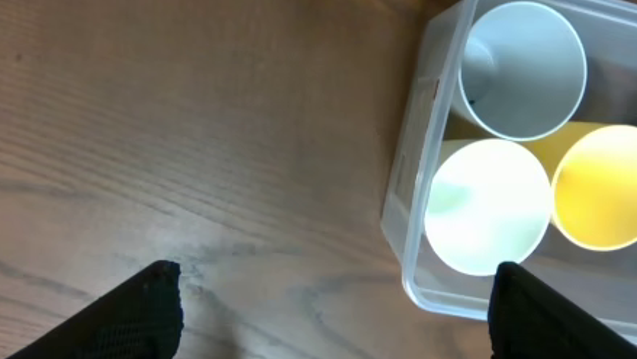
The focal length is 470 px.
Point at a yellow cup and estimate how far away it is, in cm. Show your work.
Pixel: (604, 160)
Edge pixels: (586, 123), (629, 244)
Apparent size = sqrt((629 - 586)^2 + (244 - 123)^2) = 128 px
Real size ≈ 7.5 cm
Distance from the camera = focal length * real size / apparent size = 470 * 7.5 / 128 = 27.5 cm
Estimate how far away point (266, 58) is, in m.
0.327
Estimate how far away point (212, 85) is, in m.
0.323
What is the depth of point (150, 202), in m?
0.322
